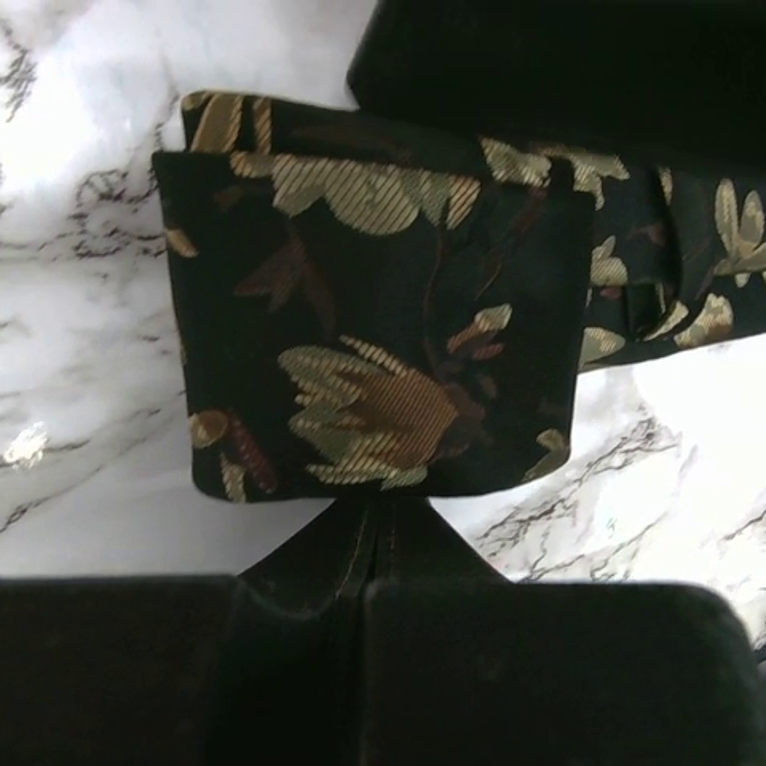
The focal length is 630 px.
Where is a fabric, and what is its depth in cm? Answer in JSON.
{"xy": [394, 288], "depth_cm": 8.9}
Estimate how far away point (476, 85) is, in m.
0.099
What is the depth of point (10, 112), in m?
0.106
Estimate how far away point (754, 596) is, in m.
0.240
